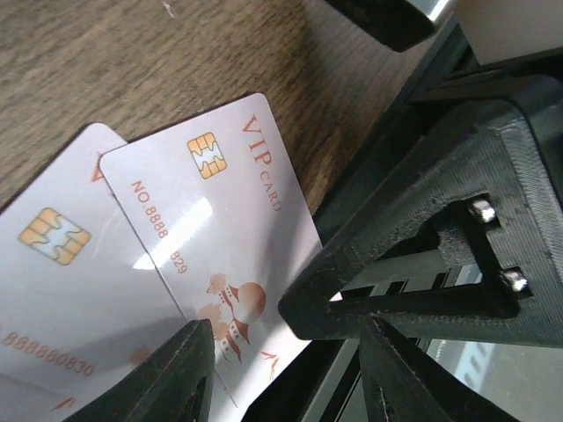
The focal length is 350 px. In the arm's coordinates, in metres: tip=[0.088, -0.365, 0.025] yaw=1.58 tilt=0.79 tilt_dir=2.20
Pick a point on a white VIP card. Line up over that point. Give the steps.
White VIP card: pixel (206, 189)
Where the gripper would land: (251, 323)
Offset right in the picture ≈ -0.016 m
Offset up in the picture ≈ 0.042 m
Picture right, in the arm's axes = (cos(yaw), sin(yaw)) = (cos(1.58), sin(1.58)) = (-0.009, 1.000)
Picture up, in the arm's axes = (-sin(yaw), cos(yaw)) = (-1.000, -0.009)
Move = offset right × picture right + offset up × picture up = -0.016 × (-0.009, 1.000) + 0.042 × (-1.000, -0.009) = (-0.042, -0.016) m
Target = tip + move = (0.088, -0.365) + (-0.042, -0.016) = (0.046, -0.381) m
Length of the move = √((-0.042)² + (-0.016)²) = 0.045 m
Already lined up (within 0.02 m)? 0.045 ≥ 0.02, so no
